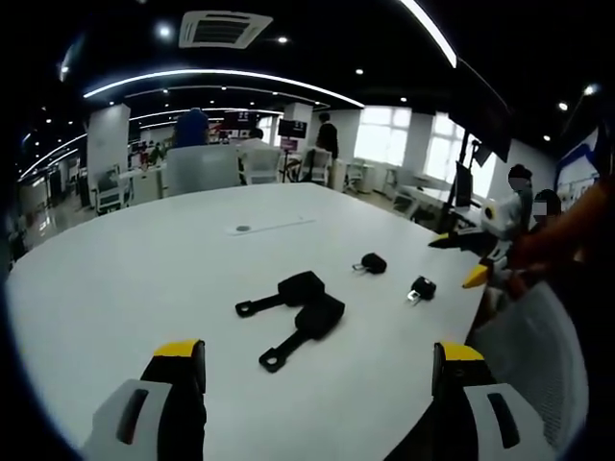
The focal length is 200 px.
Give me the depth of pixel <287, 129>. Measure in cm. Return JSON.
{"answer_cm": 333.4}
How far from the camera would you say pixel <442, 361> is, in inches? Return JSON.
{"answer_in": 2.9}
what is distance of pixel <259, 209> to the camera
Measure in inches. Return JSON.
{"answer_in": 28.8}
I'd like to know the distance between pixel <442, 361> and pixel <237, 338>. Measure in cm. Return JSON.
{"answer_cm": 26.2}
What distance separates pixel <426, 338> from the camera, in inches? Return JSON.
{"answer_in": 11.2}
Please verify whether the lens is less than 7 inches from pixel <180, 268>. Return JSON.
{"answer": false}
